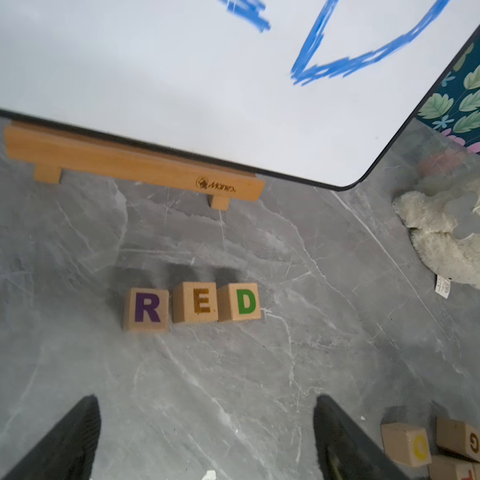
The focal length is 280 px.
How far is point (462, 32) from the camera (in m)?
0.21
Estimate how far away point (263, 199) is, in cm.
32.1
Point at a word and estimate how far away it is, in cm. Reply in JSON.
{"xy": [345, 66], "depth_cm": 20.9}
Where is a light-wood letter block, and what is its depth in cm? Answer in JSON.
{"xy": [406, 448], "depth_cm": 27.4}
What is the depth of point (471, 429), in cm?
30.9
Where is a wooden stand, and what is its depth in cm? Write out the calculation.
Pixel: (56, 150)
Edge pixels: (6, 146), (256, 200)
Span in the image = √((256 - 6)² + (200 - 146)²) = 256 px
True span ≈ 18.6 cm
Distance from the camera = focal length · true span / span in the image = 280 · 18.6 / 256 = 20.3 cm
